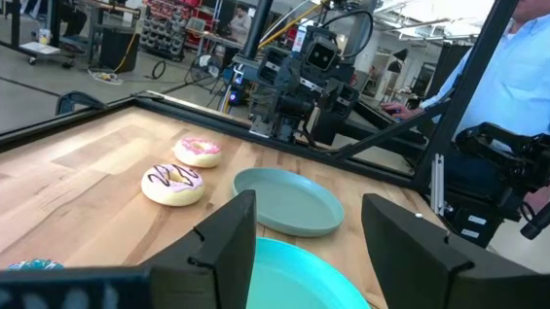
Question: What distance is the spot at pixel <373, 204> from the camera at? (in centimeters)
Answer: 9.7 cm

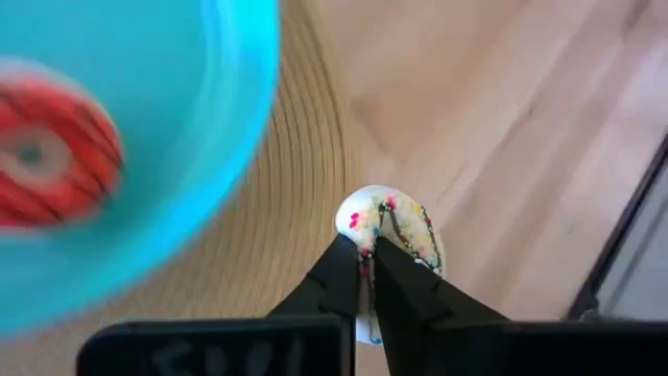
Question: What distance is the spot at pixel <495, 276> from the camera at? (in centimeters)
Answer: 29.0 cm

